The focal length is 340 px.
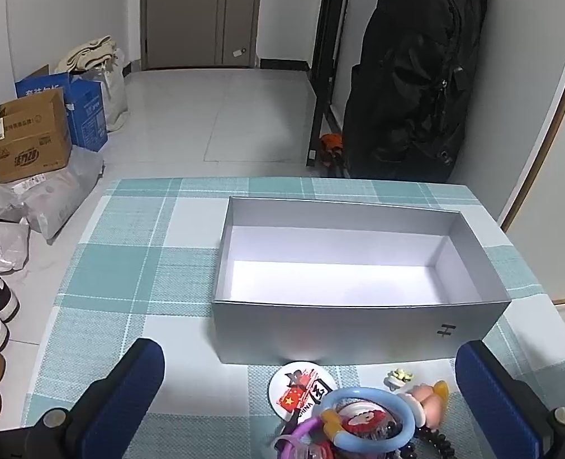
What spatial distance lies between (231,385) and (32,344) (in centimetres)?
70.6

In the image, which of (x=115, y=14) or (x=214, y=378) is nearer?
(x=214, y=378)

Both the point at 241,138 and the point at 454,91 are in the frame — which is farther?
the point at 241,138

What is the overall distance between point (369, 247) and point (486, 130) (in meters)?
0.373

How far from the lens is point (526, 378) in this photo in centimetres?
19.7

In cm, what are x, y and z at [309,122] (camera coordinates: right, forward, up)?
(12.7, 161.0, 52.1)

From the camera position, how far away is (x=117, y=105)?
4.604 ft

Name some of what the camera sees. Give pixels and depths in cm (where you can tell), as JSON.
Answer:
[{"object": "empty silver box", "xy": [360, 334], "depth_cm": 18.8}, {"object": "round badge", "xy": [301, 384], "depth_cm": 19.4}, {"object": "black bag", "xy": [416, 74], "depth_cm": 45.1}, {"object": "light blue ring", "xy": [368, 420]}]

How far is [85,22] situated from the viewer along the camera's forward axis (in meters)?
1.357

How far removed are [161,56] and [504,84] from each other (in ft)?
7.960

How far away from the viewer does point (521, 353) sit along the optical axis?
21.6 centimetres

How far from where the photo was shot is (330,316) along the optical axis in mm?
177

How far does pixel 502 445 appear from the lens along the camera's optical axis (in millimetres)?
60

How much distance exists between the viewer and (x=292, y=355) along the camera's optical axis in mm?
202

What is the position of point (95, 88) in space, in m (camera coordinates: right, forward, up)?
(-0.740, 1.129, 0.558)

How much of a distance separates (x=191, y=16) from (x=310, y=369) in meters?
2.531

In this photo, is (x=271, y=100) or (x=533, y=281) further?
(x=271, y=100)

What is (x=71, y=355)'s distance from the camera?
194 millimetres
